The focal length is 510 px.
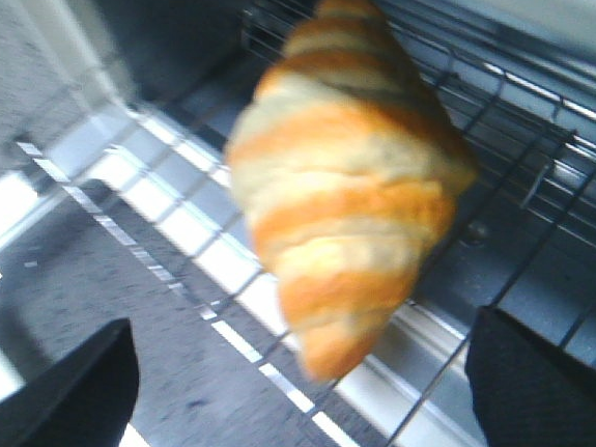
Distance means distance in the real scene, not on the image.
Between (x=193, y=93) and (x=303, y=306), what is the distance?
0.169 meters

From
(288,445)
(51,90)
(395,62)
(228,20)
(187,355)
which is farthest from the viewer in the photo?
(51,90)

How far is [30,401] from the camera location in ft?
0.265

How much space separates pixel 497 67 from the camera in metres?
0.269

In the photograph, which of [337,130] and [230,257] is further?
[230,257]

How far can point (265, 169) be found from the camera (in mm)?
173

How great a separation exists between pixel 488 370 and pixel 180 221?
0.180 metres

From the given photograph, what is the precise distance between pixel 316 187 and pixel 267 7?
188 mm

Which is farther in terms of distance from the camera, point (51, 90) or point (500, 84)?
point (51, 90)

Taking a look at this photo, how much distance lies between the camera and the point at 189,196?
0.251m

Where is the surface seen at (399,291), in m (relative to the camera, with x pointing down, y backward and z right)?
(0.022, -0.164, 0.033)

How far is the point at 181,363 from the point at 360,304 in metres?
0.126

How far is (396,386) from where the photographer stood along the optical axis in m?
0.226

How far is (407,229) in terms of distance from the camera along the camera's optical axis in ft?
0.533

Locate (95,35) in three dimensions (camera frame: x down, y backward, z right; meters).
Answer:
(-0.087, -0.238, -0.094)

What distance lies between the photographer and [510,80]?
10.14 inches

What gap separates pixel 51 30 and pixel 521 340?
237 mm

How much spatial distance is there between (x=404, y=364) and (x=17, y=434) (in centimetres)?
18.2

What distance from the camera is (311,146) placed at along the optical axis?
0.163 m

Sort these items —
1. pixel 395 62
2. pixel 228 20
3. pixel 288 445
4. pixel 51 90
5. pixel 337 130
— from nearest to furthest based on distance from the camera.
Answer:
pixel 337 130
pixel 395 62
pixel 288 445
pixel 228 20
pixel 51 90

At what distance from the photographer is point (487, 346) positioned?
0.323 ft

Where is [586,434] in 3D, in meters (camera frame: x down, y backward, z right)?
(0.028, -0.068, 0.038)

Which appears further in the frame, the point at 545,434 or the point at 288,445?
the point at 288,445
